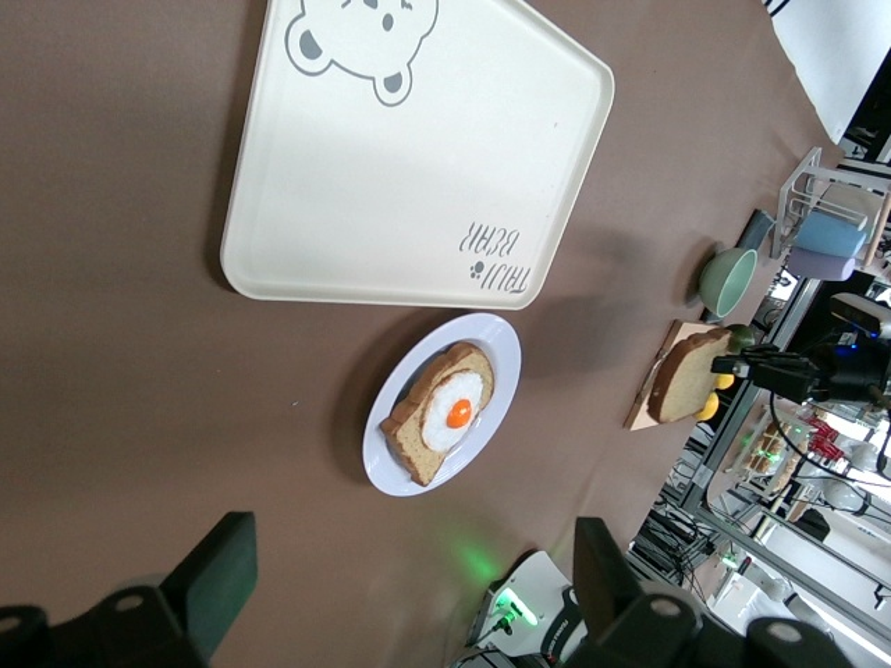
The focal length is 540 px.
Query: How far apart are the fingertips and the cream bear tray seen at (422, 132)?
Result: ~35.1 cm
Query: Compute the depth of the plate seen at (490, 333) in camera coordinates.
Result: ~57.1 cm
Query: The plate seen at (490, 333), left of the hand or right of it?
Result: right
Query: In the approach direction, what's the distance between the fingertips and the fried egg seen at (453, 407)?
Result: ~37.5 cm
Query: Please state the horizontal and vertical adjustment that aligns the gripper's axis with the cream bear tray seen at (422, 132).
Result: left: 1.2 cm and up: 20.4 cm
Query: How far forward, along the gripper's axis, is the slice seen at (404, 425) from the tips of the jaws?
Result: ~34.3 cm
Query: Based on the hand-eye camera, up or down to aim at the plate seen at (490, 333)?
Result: up
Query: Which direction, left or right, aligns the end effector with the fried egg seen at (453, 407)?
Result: right
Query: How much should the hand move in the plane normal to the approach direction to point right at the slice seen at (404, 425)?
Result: left: 3.3 cm and down: 4.8 cm
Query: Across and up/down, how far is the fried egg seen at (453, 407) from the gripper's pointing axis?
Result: right: 1.3 cm and down: 3.8 cm
